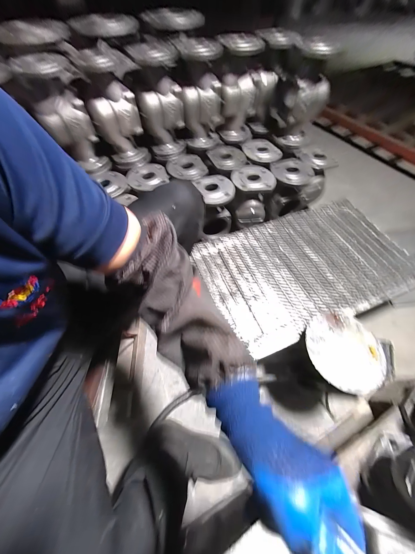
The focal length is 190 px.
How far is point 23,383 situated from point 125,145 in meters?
0.792

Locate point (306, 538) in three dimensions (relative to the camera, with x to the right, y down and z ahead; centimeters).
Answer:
(6.4, 16.9, 12.6)

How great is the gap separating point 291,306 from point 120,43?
87.2 cm

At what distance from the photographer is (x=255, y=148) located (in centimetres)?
81.2

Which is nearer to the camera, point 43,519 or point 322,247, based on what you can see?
point 43,519

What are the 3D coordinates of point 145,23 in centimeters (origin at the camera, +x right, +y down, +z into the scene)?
(-20.5, -83.2, 63.8)

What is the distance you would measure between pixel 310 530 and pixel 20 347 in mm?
293

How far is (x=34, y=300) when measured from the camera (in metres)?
0.181

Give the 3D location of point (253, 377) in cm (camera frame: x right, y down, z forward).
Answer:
(4.6, 10.1, 19.6)

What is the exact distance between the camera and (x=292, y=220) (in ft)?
2.325

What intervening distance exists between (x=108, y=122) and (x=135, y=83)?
6.84 inches

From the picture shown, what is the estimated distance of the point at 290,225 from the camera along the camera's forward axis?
2.281 feet

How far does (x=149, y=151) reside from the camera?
80.6 centimetres

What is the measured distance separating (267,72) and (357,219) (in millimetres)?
612

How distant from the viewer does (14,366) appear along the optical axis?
0.672 ft

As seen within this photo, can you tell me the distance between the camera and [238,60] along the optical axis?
64.6 cm

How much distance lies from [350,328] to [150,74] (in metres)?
0.893

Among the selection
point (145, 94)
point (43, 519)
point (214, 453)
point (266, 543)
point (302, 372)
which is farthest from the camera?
point (145, 94)

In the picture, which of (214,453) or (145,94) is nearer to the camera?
(214,453)

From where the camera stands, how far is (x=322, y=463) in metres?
0.150

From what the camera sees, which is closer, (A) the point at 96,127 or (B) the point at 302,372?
(B) the point at 302,372

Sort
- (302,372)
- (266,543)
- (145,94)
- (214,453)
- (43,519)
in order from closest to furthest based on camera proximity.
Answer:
(266,543) → (43,519) → (214,453) → (302,372) → (145,94)

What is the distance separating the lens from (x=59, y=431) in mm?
281
